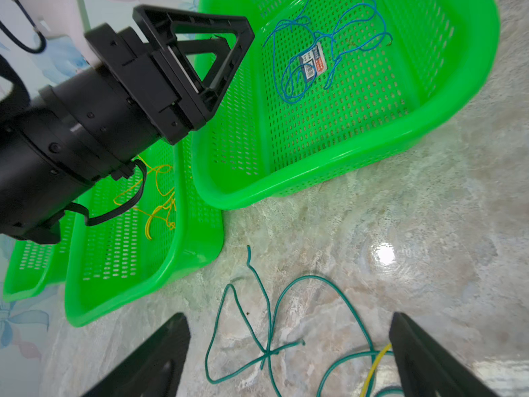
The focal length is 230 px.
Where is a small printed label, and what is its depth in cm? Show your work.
Location: (312, 60)
Edge pixels: (301, 65), (324, 58)
Size in the image = √((324 − 301)² + (65 − 58)²) = 24 px
Actual size ≈ 3.6 cm
Depth = focal length × actual size / size in the image = 230 × 3.6 / 24 = 34.5 cm
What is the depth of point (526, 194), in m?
0.18
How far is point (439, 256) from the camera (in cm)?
19.8
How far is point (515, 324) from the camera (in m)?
0.17
